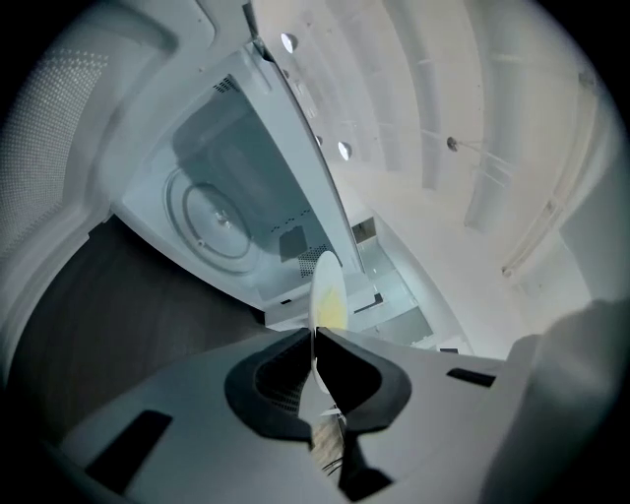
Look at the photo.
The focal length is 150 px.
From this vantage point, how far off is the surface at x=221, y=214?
The surface at x=221, y=214 is at a depth of 26.3 centimeters.

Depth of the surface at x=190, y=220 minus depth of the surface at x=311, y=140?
The surface at x=190, y=220 is farther from the camera than the surface at x=311, y=140 by 8.0 centimeters.

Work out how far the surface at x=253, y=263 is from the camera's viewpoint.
The surface at x=253, y=263 lies at roughly 29.2 centimeters from the camera.

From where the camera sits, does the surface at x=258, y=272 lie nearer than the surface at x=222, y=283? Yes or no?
No.

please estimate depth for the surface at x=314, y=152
The camera's distance to the surface at x=314, y=152 comes out to 11.8 centimeters.

